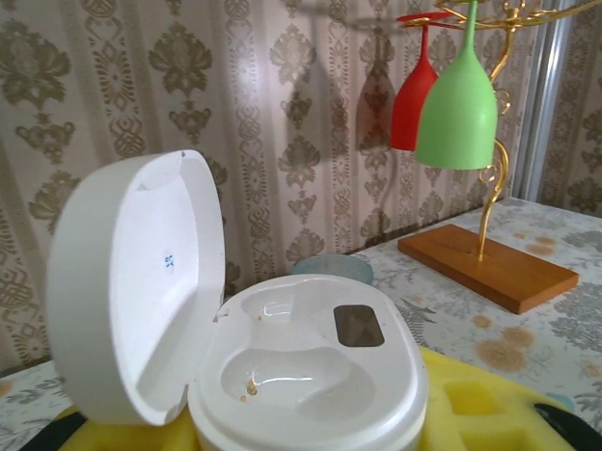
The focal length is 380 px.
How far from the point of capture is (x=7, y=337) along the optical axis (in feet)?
1.299

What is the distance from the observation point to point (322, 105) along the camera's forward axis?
0.518 metres

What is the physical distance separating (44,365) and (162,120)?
0.958 ft

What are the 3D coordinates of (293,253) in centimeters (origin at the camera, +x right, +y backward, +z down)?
(-1.1, -56.4, 4.3)

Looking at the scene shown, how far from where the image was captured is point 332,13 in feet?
1.596

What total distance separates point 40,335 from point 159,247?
1.451 feet

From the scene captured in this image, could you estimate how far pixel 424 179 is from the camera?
0.674 metres

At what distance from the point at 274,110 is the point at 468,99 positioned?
0.231 metres

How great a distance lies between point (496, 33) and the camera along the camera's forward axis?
2.169 feet

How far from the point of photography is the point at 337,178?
568 millimetres

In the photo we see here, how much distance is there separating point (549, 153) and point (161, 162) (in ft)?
3.006

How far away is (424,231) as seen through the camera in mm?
625

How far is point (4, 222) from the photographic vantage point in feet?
1.203

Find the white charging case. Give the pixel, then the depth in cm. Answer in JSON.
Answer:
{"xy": [311, 378], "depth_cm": 6.4}

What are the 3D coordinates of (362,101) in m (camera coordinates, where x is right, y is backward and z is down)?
(0.090, -0.551, -0.182)

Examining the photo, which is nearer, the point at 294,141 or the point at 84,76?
the point at 84,76

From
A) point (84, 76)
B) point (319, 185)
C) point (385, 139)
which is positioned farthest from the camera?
point (385, 139)

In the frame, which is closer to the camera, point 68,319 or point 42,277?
point 68,319
